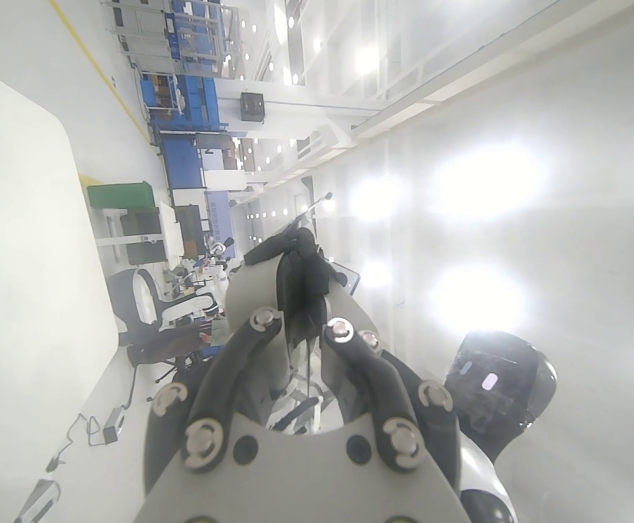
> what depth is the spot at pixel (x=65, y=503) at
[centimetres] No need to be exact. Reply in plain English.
139 cm or so.
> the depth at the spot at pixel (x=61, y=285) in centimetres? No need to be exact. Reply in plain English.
Somewhere near 50 cm.
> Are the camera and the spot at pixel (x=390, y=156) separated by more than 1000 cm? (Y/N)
N
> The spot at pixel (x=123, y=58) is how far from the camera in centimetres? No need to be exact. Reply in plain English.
Estimated at 401 cm.
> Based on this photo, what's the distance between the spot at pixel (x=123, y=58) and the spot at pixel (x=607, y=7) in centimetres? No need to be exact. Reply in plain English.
Approximately 671 cm.
